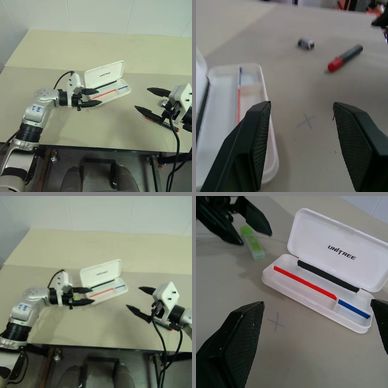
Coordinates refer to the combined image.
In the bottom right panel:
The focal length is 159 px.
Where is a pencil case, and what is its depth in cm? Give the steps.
Position in the image: (340, 275)
Opposite edges: (287, 247), (378, 290)
Span in the image = sqrt((378 - 287)^2 + (290 - 247)^2) = 101 px
True span: about 20.8 cm
Depth = focal length * true span / span in the image = 159 * 20.8 / 101 = 32.7 cm
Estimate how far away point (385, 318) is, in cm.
8.6
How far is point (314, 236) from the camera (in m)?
0.303
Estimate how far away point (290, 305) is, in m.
0.261
